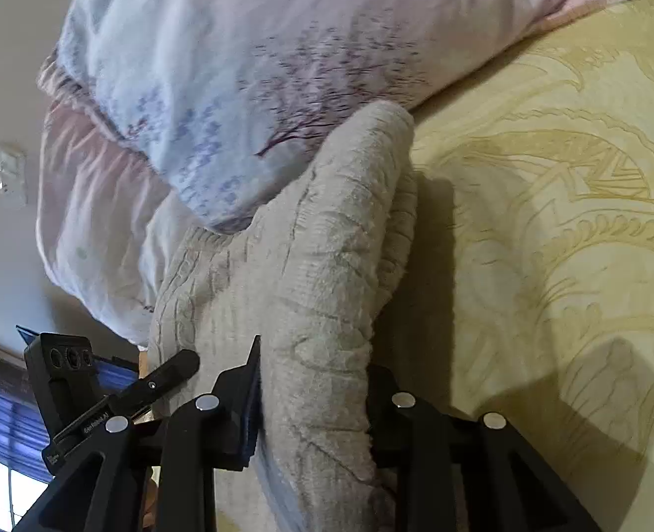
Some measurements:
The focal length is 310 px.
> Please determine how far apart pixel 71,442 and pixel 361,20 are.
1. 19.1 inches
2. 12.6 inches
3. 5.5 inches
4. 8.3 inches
2
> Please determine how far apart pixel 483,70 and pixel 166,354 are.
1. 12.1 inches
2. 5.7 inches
1
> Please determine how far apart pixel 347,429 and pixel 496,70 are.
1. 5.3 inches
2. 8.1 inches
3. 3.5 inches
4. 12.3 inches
2
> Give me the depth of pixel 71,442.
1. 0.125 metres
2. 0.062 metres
1
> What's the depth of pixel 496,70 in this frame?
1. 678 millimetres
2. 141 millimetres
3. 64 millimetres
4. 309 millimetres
2
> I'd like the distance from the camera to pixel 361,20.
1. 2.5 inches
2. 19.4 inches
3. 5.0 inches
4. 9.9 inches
3
